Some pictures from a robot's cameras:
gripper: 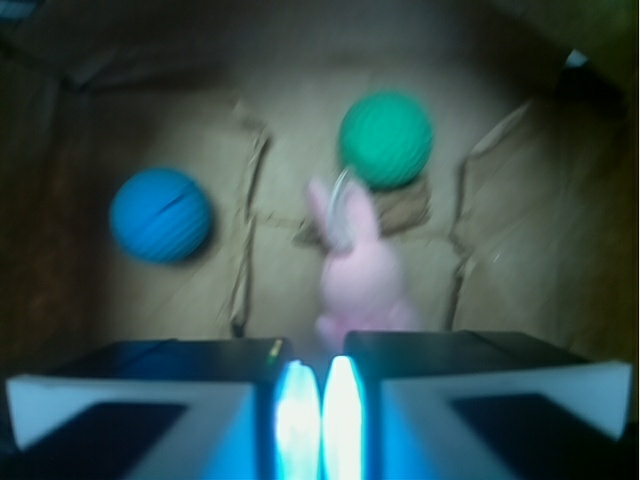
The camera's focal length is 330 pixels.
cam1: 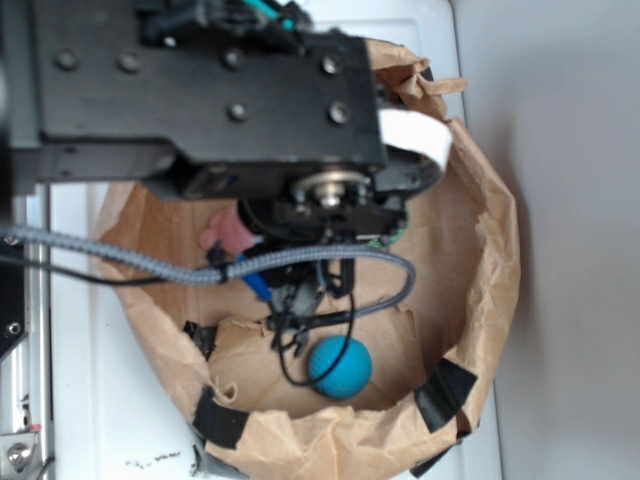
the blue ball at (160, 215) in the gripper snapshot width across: 0.04 m.
